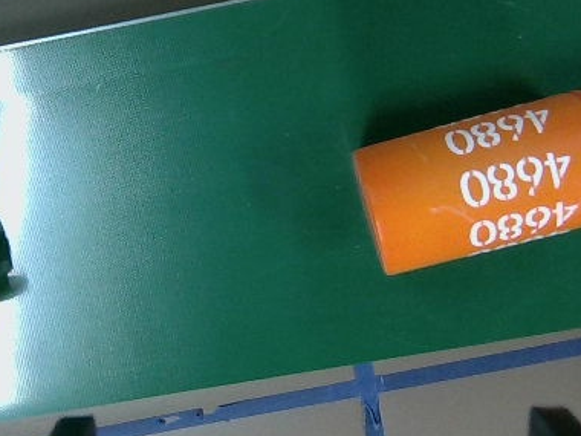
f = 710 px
the depth at point (560, 91)?
A: 6.7 centimetres
B: 13.2 centimetres
C: 3.4 centimetres
D: 26.0 centimetres
D: 26.0 centimetres
In this picture, how far from the camera is point (132, 104)?
A: 25.7 centimetres
B: 42.6 centimetres
C: 70.7 centimetres
D: 15.5 centimetres
A: 25.7 centimetres
point (184, 121) or point (477, 393) nearer to camera
A: point (477, 393)
B: point (184, 121)
B: point (184, 121)
Range to point (540, 32)?
A: 18.0 centimetres
B: 25.3 centimetres
C: 12.8 centimetres
B: 25.3 centimetres
In this image, which is closer: point (129, 250) or point (315, 380)?
A: point (315, 380)
B: point (129, 250)
B: point (129, 250)
